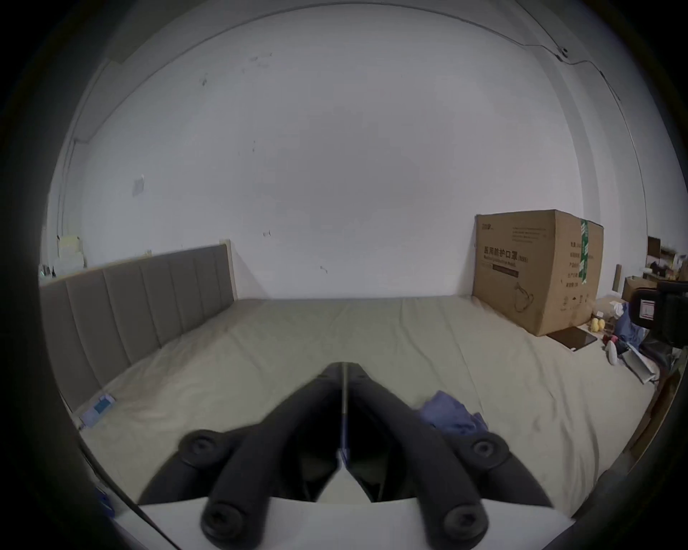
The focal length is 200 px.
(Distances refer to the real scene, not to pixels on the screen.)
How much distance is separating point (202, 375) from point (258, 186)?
1022mm

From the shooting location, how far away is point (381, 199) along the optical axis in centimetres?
105.4

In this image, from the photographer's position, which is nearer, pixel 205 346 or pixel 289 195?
pixel 205 346

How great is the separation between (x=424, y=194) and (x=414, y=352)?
86.5cm

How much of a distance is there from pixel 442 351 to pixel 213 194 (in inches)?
57.99

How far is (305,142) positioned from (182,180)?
93.6 cm

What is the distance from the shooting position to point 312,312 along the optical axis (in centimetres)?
95.8

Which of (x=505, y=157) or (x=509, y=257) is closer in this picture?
(x=509, y=257)

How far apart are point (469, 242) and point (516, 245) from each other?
0.38m

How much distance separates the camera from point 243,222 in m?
1.10

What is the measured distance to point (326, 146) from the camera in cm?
99.9

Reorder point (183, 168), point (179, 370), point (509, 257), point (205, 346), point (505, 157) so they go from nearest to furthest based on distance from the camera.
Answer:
point (179, 370) → point (205, 346) → point (509, 257) → point (505, 157) → point (183, 168)

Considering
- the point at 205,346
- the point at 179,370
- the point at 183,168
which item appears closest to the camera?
the point at 179,370

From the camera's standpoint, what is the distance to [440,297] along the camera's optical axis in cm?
110.0

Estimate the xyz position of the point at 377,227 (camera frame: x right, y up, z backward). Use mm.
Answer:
(181, 264, -1088)

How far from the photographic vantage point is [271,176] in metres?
1.04

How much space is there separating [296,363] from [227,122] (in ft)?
4.92

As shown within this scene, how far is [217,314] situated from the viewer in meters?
0.94

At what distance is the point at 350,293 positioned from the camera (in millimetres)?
1170

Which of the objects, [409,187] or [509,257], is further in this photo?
[409,187]

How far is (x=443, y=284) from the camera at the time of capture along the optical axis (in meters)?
1.14

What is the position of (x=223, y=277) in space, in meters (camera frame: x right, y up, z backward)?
(-0.701, -0.008, -1.050)

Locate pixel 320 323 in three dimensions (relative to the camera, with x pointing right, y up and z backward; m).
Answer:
(-0.099, -0.198, -0.834)
